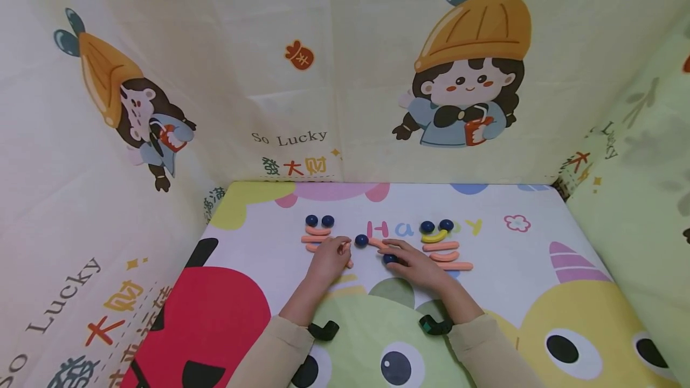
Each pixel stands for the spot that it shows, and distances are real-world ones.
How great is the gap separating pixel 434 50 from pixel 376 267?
1.742 feet

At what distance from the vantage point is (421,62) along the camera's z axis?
51.5 centimetres

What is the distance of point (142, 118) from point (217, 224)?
33.9 cm

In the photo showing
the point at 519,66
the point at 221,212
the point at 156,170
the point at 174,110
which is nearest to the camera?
the point at 519,66

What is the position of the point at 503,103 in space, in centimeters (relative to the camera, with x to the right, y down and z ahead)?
(35.8, -22.8, 56.6)

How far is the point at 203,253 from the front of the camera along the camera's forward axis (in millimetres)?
659

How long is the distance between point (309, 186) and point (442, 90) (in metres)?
0.468

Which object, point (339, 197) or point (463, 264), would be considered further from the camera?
point (339, 197)

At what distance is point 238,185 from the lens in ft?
2.699

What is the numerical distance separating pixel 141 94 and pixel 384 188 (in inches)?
26.46

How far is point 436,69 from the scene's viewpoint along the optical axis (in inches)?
20.61

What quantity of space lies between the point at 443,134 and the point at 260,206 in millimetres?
559

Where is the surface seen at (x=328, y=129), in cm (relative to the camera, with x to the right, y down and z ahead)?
(-4.5, -18.8, 65.4)

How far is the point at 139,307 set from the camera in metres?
0.552

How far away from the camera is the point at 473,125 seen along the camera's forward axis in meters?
0.606

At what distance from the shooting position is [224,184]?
882mm

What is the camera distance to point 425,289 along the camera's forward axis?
0.526 metres

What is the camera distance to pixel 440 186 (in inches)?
29.88

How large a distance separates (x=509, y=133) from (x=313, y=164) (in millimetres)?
522

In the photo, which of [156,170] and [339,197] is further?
[339,197]

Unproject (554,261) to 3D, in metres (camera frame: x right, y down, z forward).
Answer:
(0.478, 0.174, 0.571)

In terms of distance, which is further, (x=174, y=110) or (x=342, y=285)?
(x=174, y=110)

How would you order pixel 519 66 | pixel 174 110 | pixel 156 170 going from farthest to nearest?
1. pixel 174 110
2. pixel 156 170
3. pixel 519 66
